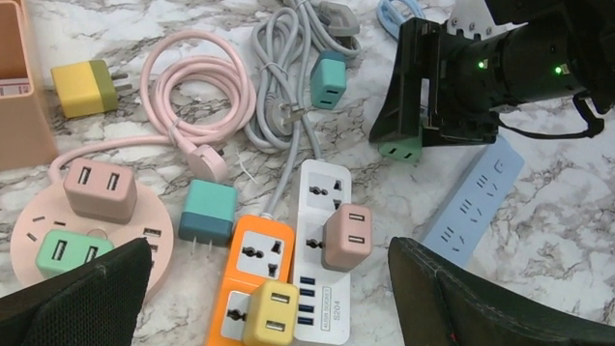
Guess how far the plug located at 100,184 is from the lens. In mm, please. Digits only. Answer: 270
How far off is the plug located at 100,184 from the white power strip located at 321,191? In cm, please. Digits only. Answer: 18.1
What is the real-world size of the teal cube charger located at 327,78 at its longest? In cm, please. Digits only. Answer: 5.8
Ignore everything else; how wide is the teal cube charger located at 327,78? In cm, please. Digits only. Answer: 3.8
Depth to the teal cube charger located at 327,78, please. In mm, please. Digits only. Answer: 417
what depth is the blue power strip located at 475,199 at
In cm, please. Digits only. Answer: 42.0
